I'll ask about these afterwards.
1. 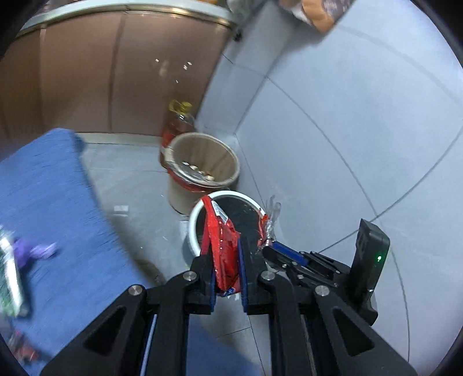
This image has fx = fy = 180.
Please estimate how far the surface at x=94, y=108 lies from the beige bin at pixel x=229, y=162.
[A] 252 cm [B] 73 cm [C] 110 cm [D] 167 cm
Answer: B
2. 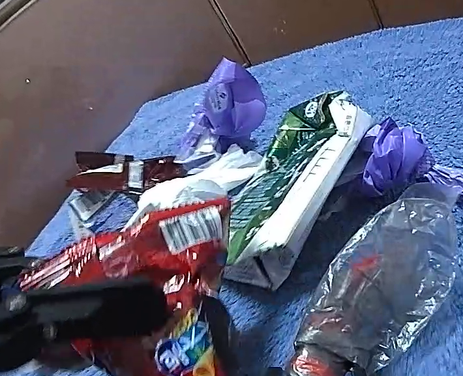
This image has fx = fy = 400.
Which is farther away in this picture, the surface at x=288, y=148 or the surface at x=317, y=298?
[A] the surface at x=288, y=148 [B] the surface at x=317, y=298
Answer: A
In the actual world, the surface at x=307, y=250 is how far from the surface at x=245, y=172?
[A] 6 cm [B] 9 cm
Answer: B
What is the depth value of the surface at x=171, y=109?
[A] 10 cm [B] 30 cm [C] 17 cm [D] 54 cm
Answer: D
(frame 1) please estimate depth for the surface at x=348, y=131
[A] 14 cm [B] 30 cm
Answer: B
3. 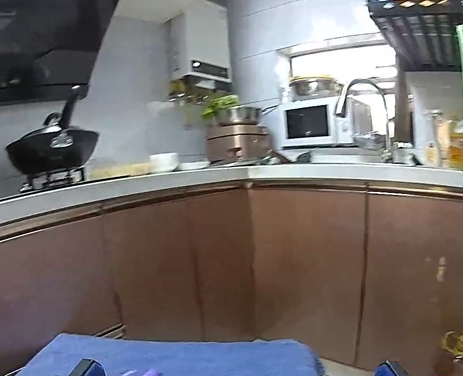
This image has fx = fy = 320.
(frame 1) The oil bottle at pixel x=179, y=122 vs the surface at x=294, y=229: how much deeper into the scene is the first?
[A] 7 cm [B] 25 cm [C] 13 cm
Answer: B
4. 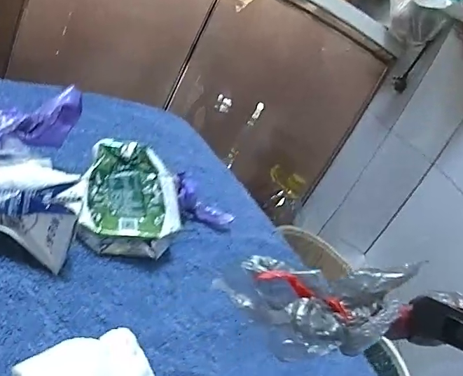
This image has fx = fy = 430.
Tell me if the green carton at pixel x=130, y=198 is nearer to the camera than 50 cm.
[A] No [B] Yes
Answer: B
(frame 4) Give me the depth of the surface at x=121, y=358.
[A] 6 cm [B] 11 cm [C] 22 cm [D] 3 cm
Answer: B
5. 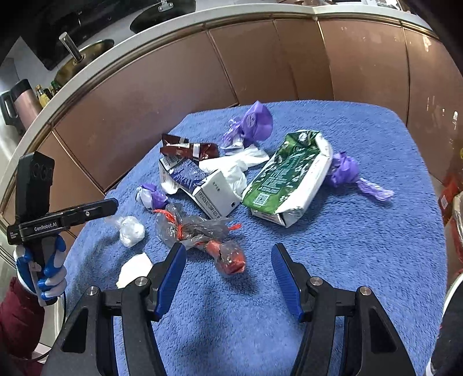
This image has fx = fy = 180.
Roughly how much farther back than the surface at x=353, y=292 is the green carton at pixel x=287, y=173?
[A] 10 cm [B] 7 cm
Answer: A
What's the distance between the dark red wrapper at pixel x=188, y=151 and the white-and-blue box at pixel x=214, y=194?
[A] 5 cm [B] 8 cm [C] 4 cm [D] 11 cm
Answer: D
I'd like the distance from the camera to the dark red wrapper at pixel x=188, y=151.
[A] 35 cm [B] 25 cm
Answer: B
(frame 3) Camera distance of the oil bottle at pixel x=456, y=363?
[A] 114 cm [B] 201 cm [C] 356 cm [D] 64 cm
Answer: D
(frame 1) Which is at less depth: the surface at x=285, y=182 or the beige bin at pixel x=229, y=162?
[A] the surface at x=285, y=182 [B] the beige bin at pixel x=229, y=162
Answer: A
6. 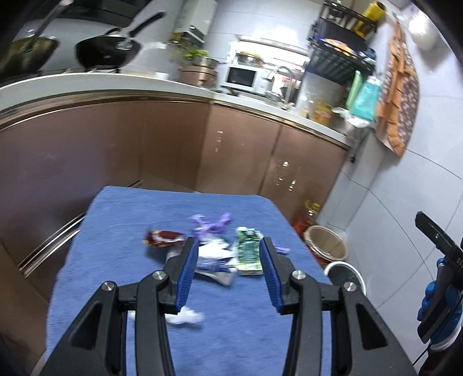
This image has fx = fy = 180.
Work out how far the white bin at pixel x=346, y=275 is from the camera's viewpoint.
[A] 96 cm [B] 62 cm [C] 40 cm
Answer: B
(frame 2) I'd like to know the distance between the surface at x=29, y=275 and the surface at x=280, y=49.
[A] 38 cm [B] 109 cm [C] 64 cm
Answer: C
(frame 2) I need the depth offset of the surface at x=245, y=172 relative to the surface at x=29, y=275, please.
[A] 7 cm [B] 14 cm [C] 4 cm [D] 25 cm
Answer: B
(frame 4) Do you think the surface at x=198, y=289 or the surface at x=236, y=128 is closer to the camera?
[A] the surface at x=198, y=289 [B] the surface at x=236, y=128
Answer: A
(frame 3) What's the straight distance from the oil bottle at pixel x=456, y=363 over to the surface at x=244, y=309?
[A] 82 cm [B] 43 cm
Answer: A
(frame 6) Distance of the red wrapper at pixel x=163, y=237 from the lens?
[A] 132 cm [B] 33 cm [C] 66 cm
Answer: B
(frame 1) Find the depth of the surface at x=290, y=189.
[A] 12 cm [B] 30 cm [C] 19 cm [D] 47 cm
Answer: D
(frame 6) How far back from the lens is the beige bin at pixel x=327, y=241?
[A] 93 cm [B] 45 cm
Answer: A
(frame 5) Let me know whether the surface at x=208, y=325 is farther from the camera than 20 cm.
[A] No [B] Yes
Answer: A
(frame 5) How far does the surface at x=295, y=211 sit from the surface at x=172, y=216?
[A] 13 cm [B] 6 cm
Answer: A
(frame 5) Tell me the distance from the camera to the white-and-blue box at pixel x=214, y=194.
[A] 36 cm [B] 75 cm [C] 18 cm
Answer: C
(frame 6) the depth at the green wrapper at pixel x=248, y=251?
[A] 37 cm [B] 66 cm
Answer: A
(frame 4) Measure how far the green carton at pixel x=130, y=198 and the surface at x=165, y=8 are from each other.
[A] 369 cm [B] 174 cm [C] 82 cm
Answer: C
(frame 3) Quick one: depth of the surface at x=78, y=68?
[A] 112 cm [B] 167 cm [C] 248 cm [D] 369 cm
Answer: A
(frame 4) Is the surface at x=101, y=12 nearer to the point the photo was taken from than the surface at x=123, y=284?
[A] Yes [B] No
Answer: B
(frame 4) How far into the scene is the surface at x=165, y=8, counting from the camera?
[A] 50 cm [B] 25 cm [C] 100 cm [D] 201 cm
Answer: C
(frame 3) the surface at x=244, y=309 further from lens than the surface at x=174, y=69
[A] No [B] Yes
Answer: A
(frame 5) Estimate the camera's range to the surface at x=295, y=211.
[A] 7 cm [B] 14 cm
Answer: B
